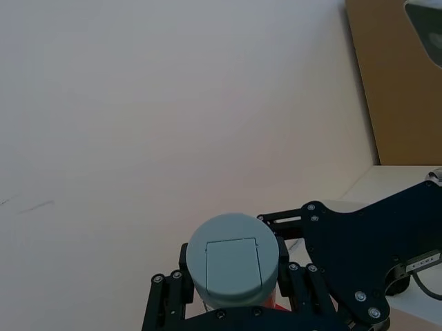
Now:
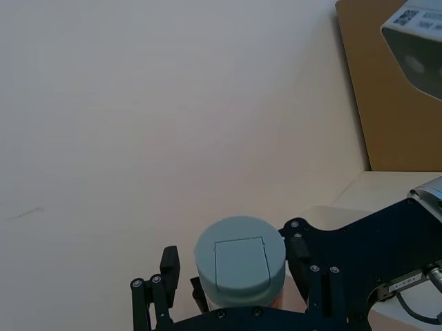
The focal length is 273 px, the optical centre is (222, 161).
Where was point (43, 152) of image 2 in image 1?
[50, 149]
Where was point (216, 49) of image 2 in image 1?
[222, 45]
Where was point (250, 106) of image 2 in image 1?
[256, 101]
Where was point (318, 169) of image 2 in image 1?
[326, 165]
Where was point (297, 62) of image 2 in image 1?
[304, 56]
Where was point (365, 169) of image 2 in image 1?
[374, 163]
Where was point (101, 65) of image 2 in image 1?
[106, 62]
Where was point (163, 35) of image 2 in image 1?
[168, 31]
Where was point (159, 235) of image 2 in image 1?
[166, 232]
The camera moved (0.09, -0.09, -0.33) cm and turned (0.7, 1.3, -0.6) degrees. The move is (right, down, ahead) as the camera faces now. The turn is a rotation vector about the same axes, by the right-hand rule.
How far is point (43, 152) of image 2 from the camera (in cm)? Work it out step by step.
In image 1: (50, 149)
Lens distortion: small
With the camera's turn undone = (50, 149) rotated by (-0.7, -1.3, 0.6) degrees = (41, 150)
Disparity in x = 41 - 43 = -2 px, too small to triangulate
Depth by eye ~ 36.3 cm
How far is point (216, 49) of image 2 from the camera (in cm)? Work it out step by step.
In image 1: (222, 45)
Lens distortion: small
With the camera's turn undone = (222, 45) rotated by (-0.7, -1.3, 0.6) degrees = (217, 49)
Disparity in x = 217 - 216 = 1 px, too small to triangulate
Depth by eye ~ 53.2 cm
